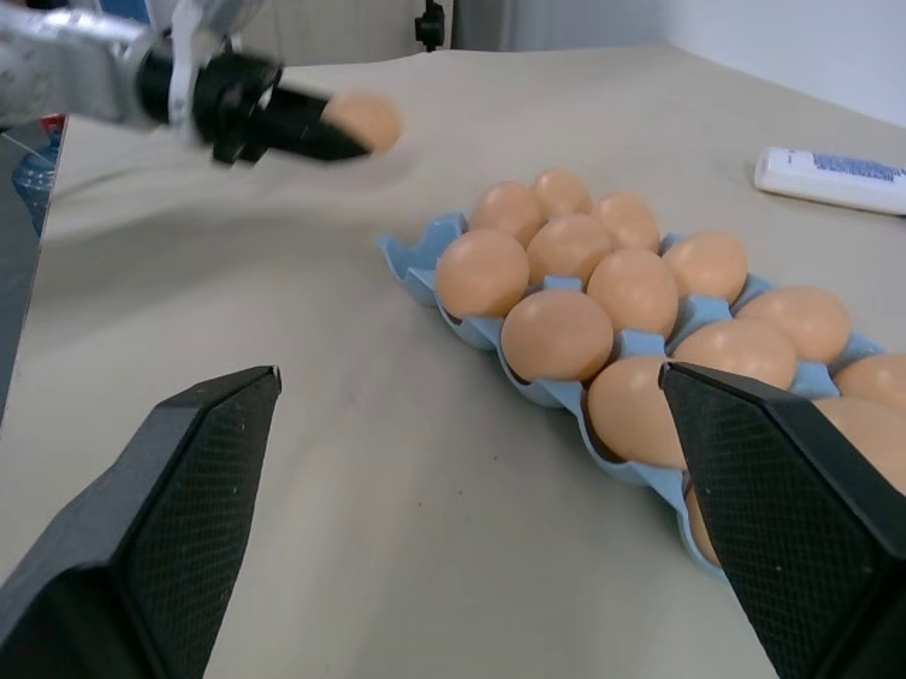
I want to know how far the tan-orange egg at (633,283) is from the camera. [cm] Leave out the unit.
25.9

Can you estimate how wide the tan-orange egg at (633,283) actually is in cm? Leave out the unit.
4.1

What depth would a depth sensor at the camera report for the light blue egg carton at (540,392) in cm? Leave out the unit.
23.8

